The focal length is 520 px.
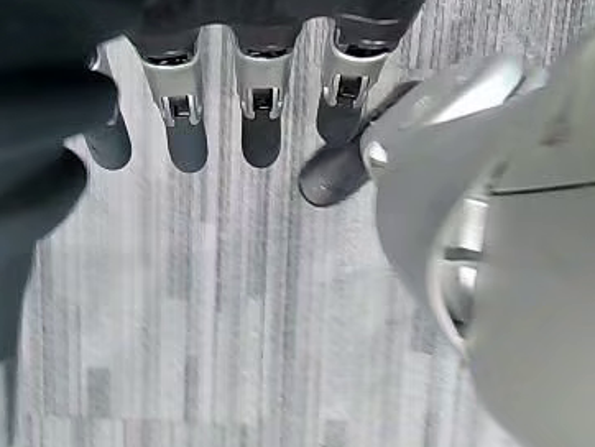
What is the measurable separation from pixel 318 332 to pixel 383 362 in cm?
9.9

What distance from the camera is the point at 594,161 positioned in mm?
125

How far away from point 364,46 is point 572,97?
0.182 ft

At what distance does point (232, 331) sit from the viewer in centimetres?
69.5

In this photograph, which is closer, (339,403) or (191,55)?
(191,55)

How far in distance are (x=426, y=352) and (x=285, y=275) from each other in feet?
0.720

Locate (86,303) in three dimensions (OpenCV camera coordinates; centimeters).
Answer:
(-28.1, 10.7, 67.1)

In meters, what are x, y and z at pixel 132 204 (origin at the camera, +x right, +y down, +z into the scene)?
(-0.212, -0.024, 0.645)

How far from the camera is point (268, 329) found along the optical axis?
0.698 m

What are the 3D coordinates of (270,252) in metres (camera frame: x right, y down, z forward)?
(-0.036, 0.037, 0.672)

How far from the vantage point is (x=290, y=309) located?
2.272ft

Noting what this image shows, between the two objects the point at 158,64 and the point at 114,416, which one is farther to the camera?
the point at 114,416

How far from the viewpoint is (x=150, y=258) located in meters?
0.663

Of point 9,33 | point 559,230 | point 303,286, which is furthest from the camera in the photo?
point 303,286

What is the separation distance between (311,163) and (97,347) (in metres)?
0.378

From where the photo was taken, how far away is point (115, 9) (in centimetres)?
5.6

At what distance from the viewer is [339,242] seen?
67.6 cm

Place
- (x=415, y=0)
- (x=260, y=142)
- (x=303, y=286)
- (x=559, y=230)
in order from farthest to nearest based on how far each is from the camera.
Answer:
(x=303, y=286) > (x=260, y=142) > (x=559, y=230) > (x=415, y=0)

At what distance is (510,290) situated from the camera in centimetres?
14.4

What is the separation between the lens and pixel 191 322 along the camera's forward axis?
2.259ft

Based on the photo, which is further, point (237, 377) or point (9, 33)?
point (237, 377)

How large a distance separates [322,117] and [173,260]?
52.6 cm

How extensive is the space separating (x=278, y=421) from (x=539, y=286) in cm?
65.6
